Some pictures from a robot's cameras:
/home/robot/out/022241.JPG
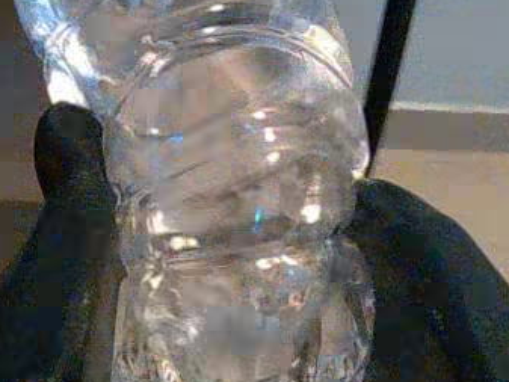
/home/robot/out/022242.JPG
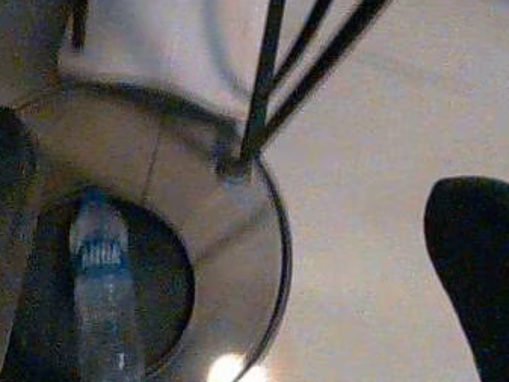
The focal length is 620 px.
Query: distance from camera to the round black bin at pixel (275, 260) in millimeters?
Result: 484
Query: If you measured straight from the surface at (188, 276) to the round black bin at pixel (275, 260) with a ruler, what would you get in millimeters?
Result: 177
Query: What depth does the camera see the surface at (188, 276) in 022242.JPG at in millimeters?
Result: 636
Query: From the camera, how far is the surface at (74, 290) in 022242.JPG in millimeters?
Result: 574
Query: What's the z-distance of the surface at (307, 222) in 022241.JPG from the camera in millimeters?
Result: 90
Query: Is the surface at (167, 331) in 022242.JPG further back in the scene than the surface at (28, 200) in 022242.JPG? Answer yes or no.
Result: yes
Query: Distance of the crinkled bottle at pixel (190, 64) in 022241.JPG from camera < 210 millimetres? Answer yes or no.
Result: yes
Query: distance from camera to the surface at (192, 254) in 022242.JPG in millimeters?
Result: 637
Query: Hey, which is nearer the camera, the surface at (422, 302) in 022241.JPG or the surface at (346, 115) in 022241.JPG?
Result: surface at (422, 302) in 022241.JPG
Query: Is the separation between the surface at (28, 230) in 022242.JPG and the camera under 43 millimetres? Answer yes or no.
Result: no
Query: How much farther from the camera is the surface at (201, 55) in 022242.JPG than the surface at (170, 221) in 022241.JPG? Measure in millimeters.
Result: 577
